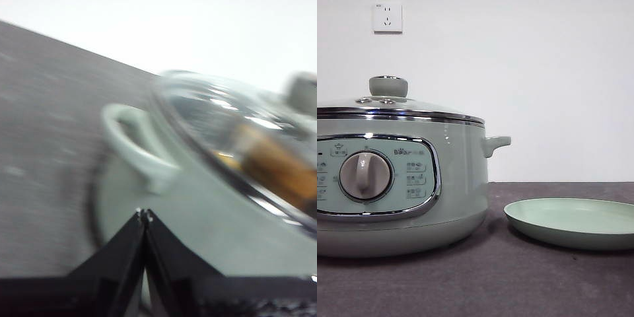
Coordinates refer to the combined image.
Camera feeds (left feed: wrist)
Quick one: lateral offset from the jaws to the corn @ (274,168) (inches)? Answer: Roughly 4.5 in right for the corn @ (274,168).
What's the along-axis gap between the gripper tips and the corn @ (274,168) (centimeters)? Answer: Estimated 12.8 cm.
